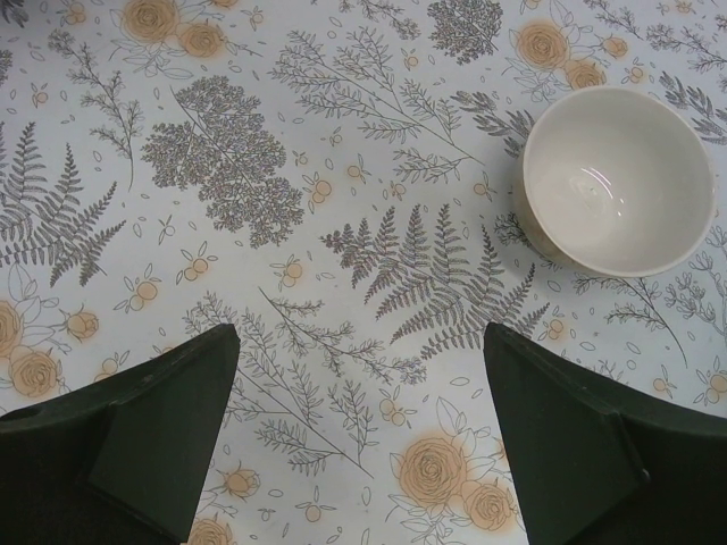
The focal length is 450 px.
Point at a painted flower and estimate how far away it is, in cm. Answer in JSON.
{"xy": [150, 19], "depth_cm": 31.6}
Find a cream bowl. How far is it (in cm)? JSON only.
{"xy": [615, 192], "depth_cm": 30.9}
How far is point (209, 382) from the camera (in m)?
0.122
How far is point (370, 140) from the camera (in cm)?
31.0
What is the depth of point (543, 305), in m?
0.296
